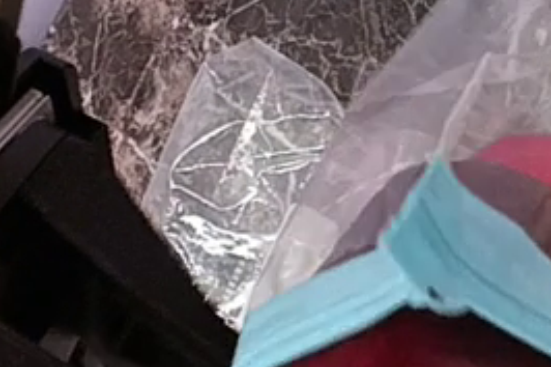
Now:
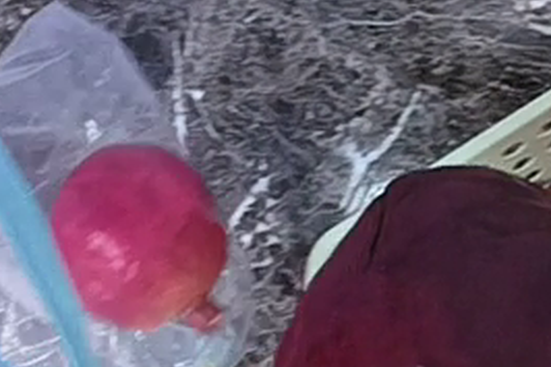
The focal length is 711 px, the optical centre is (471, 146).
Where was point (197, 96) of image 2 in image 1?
out of view
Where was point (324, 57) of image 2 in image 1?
out of view
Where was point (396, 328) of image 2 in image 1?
on the gripper
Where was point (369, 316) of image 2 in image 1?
on the gripper
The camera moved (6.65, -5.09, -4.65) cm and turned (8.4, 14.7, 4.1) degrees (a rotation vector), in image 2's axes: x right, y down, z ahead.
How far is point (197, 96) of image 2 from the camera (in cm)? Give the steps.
Same point in image 1: out of view, so can't triangulate
Depth by eye ≈ 39.7 cm
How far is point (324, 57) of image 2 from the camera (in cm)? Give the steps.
Same point in image 1: out of view, so can't triangulate
Depth by eye ≈ 38.0 cm
